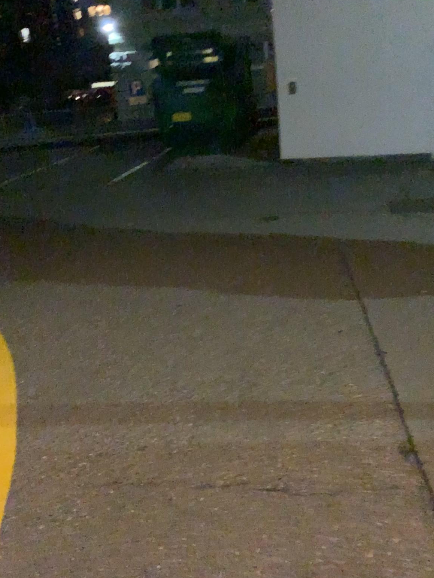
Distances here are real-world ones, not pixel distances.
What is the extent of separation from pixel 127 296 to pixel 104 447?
2.23 m

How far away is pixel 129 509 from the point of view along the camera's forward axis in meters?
2.25

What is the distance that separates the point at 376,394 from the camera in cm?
293

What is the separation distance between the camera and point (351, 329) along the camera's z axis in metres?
3.77

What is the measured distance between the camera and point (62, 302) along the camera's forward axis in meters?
4.86

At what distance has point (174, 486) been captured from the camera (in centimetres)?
236

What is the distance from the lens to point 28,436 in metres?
2.87

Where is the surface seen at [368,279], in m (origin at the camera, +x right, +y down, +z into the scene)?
(1.22, -0.08, 4.74)

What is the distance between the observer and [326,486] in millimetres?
2253

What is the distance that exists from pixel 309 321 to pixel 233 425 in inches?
53.9

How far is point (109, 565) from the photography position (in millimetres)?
1988

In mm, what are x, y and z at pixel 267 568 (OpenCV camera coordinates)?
(159, 881, 1901)

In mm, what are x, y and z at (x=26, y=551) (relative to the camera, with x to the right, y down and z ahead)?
(-658, 905, 2102)

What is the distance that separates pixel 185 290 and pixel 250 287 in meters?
0.53

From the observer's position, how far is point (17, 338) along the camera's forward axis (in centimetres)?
417

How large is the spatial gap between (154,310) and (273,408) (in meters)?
1.74

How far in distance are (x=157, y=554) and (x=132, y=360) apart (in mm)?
1670
